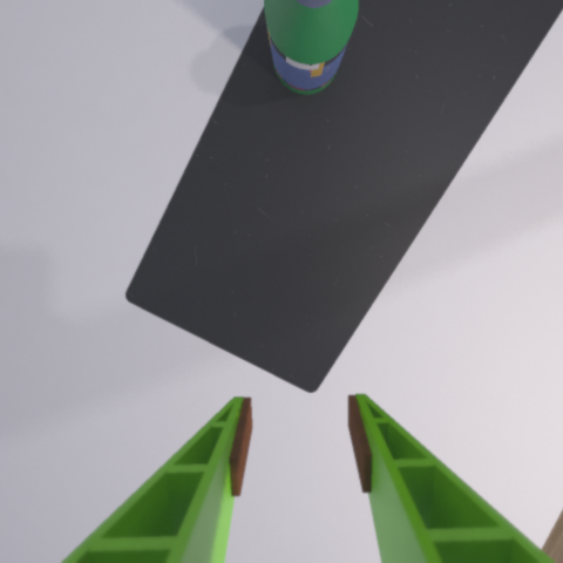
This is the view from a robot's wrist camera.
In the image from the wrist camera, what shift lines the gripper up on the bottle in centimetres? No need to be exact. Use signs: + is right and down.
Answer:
[+1, -15]
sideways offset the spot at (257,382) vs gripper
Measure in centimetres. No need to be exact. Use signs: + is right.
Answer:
-4
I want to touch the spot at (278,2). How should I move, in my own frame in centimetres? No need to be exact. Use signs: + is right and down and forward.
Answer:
[-1, -16, +16]
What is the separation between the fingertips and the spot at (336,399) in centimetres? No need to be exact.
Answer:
34
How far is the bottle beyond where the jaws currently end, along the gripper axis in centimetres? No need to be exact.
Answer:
17
